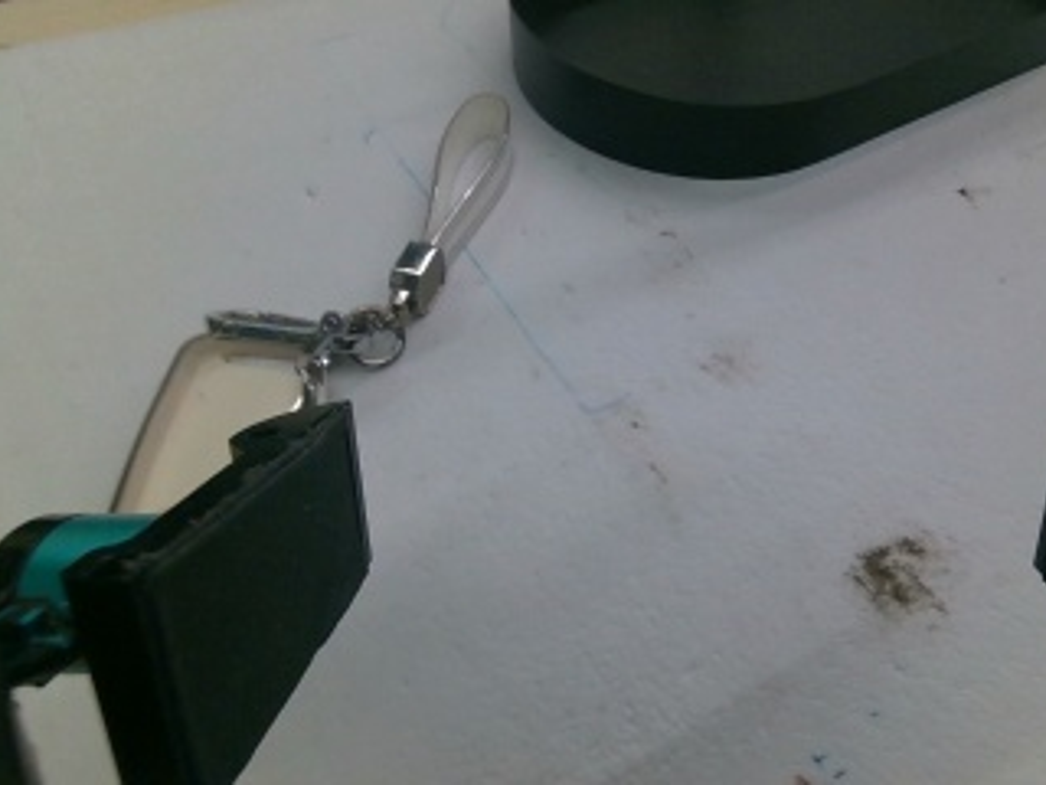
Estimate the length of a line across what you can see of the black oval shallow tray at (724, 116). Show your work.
Physical size: about 19.6 cm
Edges: (521, 88), (988, 88)
Size in pixels = 988 - 521 = 467 px
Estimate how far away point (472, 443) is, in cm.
18.8
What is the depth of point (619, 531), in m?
0.176
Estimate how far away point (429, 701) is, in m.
0.151
